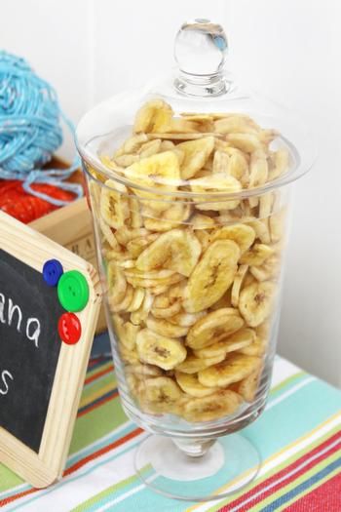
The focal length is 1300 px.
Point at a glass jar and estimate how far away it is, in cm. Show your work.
Pixel: (194, 257)
Edge pixels: (190, 23), (194, 499)
Apparent size = √((194 − 190)² + (499 − 23)²) = 476 px
Real size ≈ 25.6 cm
Distance = focal length × real size / apparent size = 1300 × 25.6 / 476 = 69.9 cm
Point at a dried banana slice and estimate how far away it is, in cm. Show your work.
Pixel: (211, 276)
Edge pixels: (189, 312), (232, 242)
Apparent size = √((232 − 189)² + (312 − 242)²) = 82 px
Real size ≈ 4.3 cm
Distance = focal length × real size / apparent size = 1300 × 4.3 / 82 = 68.2 cm
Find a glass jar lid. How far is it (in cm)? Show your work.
Pixel: (196, 130)
Edge pixels: (79, 124), (309, 137)
Apparent size = √((309 − 79)² + (137 − 124)²) = 230 px
Real size ≈ 12.5 cm
Distance = focal length × real size / apparent size = 1300 × 12.5 / 230 = 70.7 cm
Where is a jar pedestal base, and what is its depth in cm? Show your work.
Pixel: (197, 469)
Edge pixels: (135, 468), (259, 467)
Apparent size = √((259 − 135)² + (468 − 467)²) = 124 px
Real size ≈ 7.6 cm
Distance = focal length × real size / apparent size = 1300 × 7.6 / 124 = 79.7 cm
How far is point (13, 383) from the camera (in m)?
0.776
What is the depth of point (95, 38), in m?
1.011
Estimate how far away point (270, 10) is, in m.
0.850
